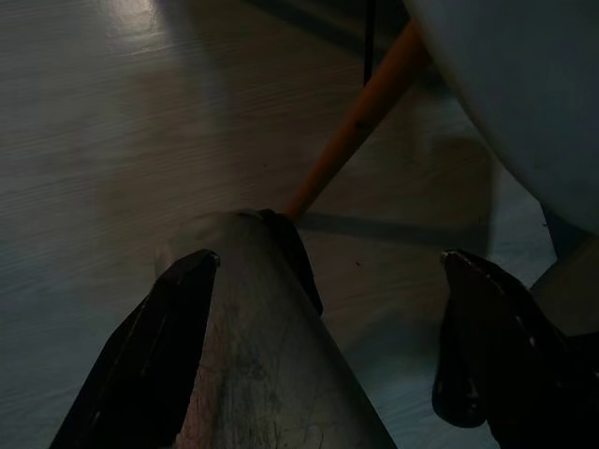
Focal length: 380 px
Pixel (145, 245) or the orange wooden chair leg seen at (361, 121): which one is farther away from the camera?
pixel (145, 245)
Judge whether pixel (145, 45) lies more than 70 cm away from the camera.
no
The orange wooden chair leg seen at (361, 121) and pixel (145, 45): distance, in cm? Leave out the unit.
32.7
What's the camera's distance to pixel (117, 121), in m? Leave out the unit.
0.433
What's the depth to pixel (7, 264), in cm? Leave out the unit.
40.1
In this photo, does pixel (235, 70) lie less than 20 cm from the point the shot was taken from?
no
